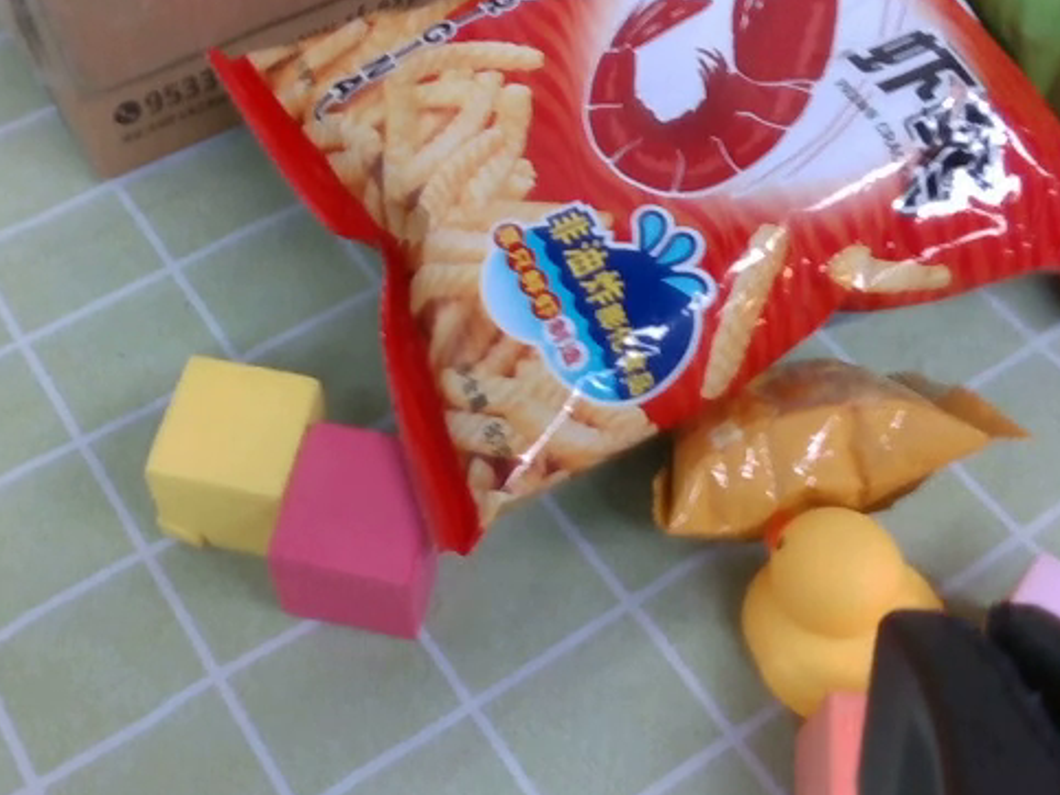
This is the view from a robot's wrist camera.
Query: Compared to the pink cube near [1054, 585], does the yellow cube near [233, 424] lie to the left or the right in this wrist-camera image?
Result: left
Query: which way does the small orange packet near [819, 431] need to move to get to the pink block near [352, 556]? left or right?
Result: left
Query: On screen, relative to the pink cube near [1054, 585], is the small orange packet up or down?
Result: up
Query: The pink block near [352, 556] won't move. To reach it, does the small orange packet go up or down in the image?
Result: down
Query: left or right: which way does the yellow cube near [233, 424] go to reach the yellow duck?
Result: right
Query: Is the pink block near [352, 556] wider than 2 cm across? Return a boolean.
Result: true
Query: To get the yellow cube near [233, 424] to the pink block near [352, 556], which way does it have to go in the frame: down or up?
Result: down
